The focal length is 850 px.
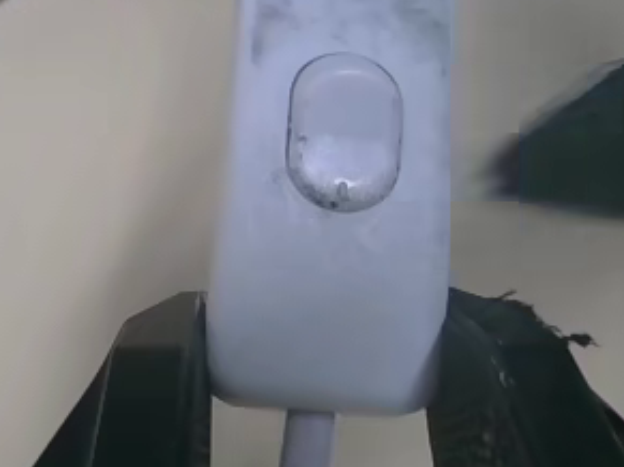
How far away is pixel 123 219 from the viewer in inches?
8.16

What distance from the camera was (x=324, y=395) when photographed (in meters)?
0.085

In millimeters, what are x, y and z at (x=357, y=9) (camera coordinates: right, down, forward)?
(5, -24, 92)

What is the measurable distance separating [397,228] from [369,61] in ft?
0.059

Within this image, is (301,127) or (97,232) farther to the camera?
(97,232)

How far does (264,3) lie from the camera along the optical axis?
91 millimetres

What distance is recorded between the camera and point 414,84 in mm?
90

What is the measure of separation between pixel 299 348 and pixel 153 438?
21 mm

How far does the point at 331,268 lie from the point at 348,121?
15 millimetres

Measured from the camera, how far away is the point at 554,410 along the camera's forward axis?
70 mm

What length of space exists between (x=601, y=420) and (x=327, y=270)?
29 mm

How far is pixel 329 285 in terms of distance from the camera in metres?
0.085

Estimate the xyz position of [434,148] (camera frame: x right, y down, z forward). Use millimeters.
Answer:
(12, -9, 89)

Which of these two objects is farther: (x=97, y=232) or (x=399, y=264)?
(x=97, y=232)

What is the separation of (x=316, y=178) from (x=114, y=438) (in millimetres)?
33

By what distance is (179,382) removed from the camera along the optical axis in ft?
0.234

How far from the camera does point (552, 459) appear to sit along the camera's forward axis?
6.6 cm

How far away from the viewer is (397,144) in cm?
8.7

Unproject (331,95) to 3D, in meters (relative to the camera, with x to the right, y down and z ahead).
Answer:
(0.002, -0.014, 0.088)

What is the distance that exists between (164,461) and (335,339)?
0.024 metres
